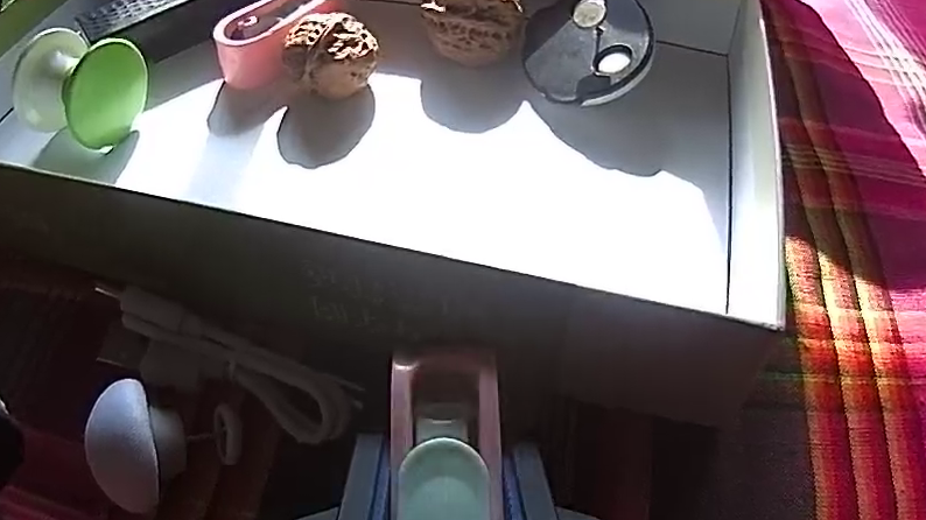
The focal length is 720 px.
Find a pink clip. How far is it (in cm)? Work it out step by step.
Location: (444, 482)
Endpoints: (390, 485), (503, 483)
Span in the image = √((503 - 390)² + (485 - 483)²) = 113 px
Physical span ≈ 1.7 cm
Distance = focal length × physical span / span in the image = 720 × 1.7 / 113 = 10.8 cm
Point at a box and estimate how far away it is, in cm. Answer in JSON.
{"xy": [607, 245], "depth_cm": 17.0}
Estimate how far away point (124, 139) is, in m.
0.205
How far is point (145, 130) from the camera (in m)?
0.206
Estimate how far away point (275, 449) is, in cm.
14.1
